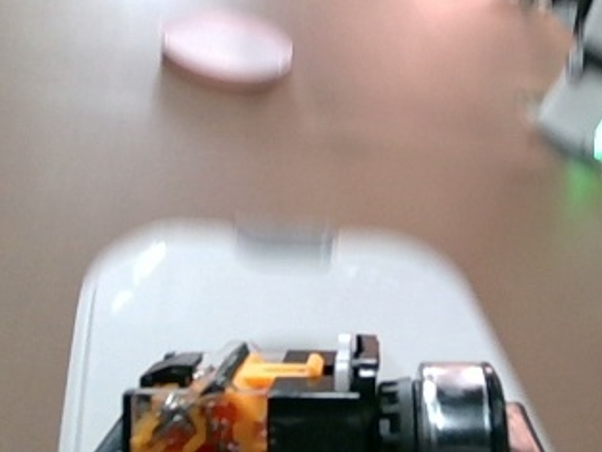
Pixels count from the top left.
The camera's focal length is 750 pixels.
A string stretched from the spot at pixel (549, 110) to the spot at pixel (477, 447) would measure 1012 mm.
In camera coordinates, the spot at pixel (187, 270) has a depth of 677 mm.
In the comparison between the spot at pixel (477, 447) and the spot at pixel (477, 274), the closer to the camera is the spot at pixel (477, 447).
From the look of it, the spot at pixel (549, 110) is 1069 mm from the camera.
The 3D distance between the spot at pixel (187, 270) and the spot at pixel (477, 274) comes to 292 mm.
